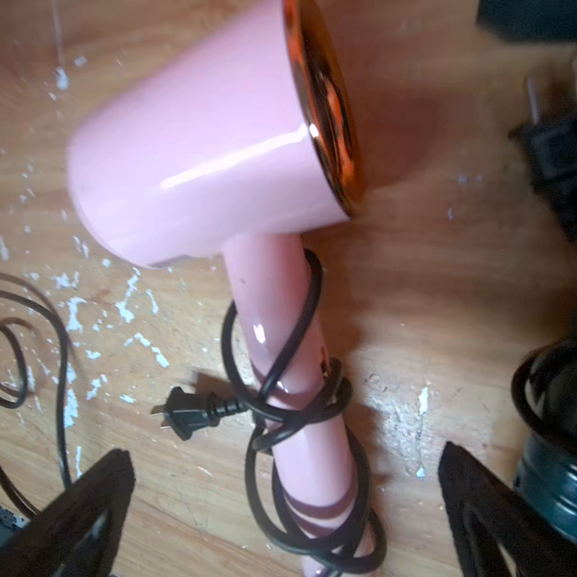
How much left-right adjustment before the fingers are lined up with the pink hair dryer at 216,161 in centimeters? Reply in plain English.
Taken left-right from the claw, the pink hair dryer at 216,161 is located 2.4 centimeters to the left.
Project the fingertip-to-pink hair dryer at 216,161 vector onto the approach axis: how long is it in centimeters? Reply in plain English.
Along the tool axis, the pink hair dryer at 216,161 sits beyond the tool tip by 4.8 centimeters.
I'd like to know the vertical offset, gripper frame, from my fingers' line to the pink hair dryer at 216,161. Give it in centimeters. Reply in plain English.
In the wrist view, the vertical jog that puts the tool tip in line with the pink hair dryer at 216,161 is 7.3 centimeters up.
